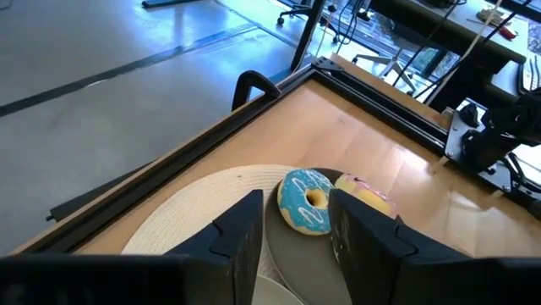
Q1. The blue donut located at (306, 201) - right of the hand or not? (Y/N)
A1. Y

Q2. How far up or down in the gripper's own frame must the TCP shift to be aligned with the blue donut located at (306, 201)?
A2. The gripper should go 105 mm down.

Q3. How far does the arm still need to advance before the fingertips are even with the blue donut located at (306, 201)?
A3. The blue donut located at (306, 201): 187 mm.

